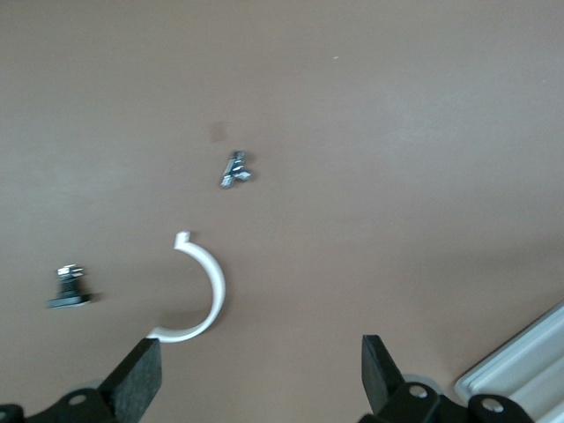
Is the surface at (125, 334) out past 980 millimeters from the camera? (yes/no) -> No
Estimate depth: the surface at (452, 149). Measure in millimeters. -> Approximately 530 millimeters
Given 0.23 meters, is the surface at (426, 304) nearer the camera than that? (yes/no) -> No
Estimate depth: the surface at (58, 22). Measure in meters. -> Approximately 0.522 meters
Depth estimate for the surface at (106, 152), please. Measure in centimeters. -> Approximately 53.8 centimeters
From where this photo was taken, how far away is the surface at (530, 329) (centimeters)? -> Approximately 53.8 centimeters
